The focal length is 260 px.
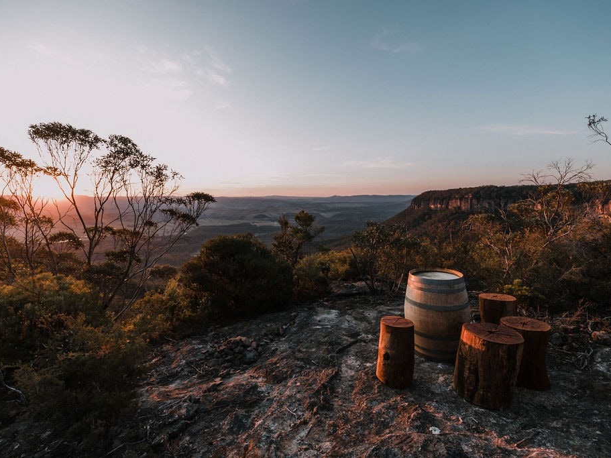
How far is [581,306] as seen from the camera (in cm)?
549

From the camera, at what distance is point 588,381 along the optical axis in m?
3.50

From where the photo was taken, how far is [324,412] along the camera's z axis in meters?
3.20

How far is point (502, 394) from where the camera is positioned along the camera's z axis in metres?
3.01

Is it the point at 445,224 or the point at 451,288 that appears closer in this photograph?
the point at 451,288

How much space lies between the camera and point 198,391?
13.0 ft

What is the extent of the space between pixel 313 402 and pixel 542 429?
7.81 feet

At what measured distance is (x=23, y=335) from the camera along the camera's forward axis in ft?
13.8

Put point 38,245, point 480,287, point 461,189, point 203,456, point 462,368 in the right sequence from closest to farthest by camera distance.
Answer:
point 203,456 → point 462,368 → point 480,287 → point 38,245 → point 461,189

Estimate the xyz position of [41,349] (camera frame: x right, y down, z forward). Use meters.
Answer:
(-4.42, 2.03, 4.29)

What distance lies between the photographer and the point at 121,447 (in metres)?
2.91

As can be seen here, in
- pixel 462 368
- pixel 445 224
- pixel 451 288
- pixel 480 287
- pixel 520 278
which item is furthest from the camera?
pixel 445 224

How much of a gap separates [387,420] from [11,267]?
35.3 feet

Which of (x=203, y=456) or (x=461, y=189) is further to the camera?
(x=461, y=189)

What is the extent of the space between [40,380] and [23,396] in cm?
92

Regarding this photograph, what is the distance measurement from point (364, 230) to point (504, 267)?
13.0 ft

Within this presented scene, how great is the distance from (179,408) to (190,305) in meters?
3.69

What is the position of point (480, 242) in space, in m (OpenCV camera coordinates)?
(6.56, 0.52, 10.12)

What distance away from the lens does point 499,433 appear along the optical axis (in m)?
2.69

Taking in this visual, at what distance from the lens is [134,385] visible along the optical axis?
362 centimetres

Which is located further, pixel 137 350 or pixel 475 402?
pixel 137 350

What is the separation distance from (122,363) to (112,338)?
1.31 ft

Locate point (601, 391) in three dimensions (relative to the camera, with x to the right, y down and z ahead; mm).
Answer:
(3566, 1968, 3291)
